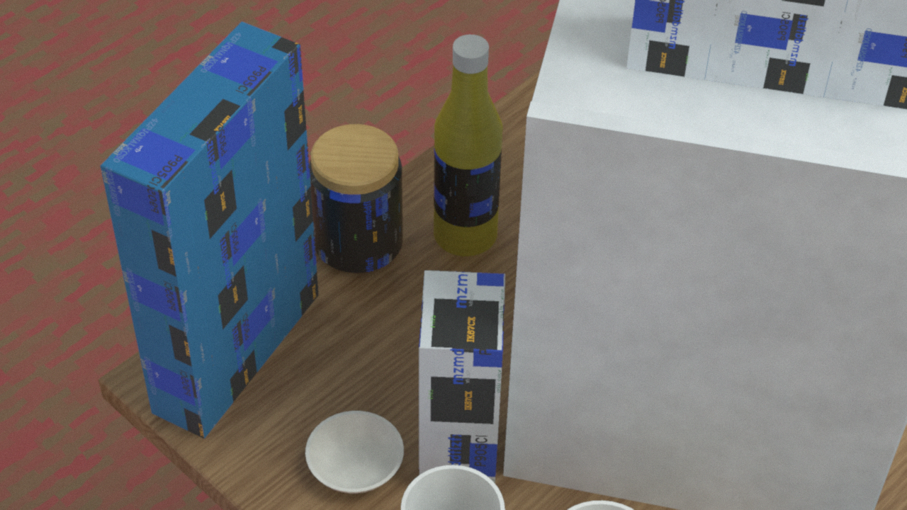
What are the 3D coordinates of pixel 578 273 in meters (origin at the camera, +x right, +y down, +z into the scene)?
(0.088, 0.013, 1.164)

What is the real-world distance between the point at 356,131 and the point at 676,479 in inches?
16.52

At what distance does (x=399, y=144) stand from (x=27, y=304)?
704mm

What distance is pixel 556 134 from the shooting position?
1.068 meters

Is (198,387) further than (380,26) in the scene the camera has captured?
No

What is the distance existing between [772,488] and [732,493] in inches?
1.32

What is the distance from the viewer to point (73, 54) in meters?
3.077

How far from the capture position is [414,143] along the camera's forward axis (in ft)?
9.621

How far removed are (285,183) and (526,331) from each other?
0.827 feet

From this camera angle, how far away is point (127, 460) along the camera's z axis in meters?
2.476

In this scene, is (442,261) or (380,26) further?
(380,26)

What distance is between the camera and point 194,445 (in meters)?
1.386

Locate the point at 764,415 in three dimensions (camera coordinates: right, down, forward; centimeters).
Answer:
(23.3, 12.0, 123.6)

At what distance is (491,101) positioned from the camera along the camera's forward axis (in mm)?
1425

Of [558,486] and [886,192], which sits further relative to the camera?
[558,486]

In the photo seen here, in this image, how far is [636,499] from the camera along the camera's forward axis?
135.4 cm

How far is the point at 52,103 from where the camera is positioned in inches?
117.61
